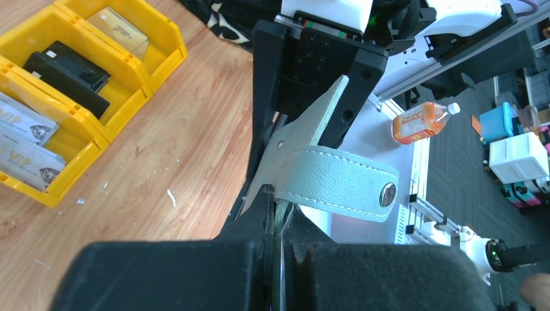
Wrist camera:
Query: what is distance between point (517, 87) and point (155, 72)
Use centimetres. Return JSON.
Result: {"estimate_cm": 523.4}
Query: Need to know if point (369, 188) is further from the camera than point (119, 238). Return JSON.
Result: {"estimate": false}
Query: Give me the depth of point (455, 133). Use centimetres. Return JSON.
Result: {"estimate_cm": 325.0}
